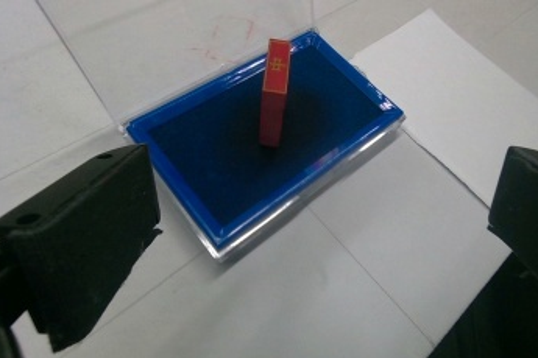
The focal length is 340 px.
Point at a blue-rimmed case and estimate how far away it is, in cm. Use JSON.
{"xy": [237, 182], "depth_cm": 16.8}
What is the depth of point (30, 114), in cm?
18.5
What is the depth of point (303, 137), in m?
0.186
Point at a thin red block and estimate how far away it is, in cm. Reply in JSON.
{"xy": [276, 72], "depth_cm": 14.6}
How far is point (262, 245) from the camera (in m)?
0.171
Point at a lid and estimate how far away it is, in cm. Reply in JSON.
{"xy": [150, 45], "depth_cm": 21.8}
